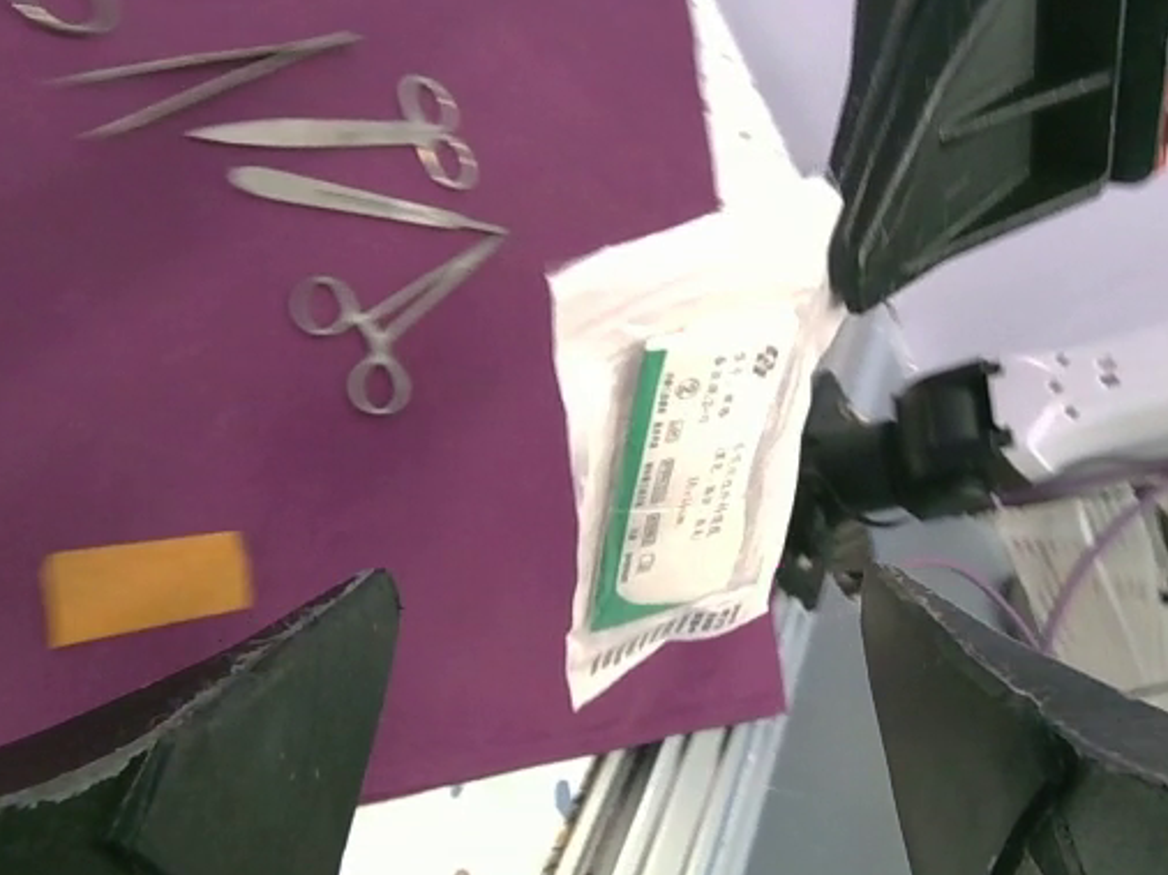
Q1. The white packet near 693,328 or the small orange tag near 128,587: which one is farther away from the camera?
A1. the small orange tag

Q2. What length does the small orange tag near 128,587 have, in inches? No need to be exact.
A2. 2 in

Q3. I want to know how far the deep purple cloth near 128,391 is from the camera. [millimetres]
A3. 271 mm

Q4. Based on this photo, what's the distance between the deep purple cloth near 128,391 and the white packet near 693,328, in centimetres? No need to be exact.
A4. 21 cm

